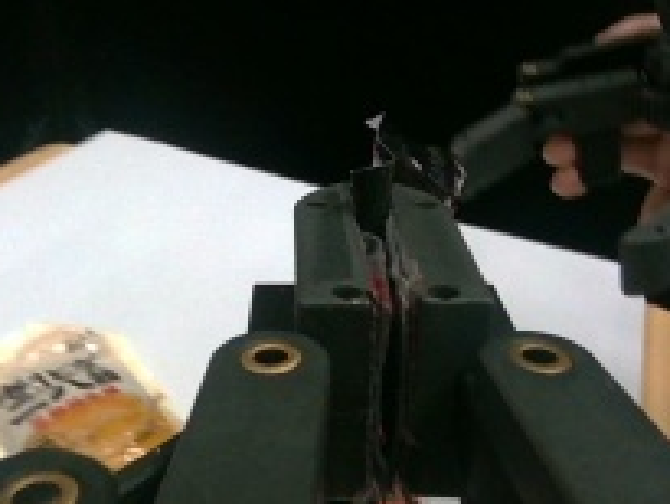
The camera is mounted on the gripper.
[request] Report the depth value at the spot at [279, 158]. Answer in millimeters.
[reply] It's roughly 1386 millimeters from the lens.
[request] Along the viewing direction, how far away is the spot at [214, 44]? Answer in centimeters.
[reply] Its depth is about 133.6 centimeters.
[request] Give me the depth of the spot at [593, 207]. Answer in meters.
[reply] Depth: 1.148 meters.
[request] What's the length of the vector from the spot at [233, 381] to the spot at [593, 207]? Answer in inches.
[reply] I'd say 45.7 inches.
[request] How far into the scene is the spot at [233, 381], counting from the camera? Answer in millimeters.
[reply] Estimated at 69 millimeters.
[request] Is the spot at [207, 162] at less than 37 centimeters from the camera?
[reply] no
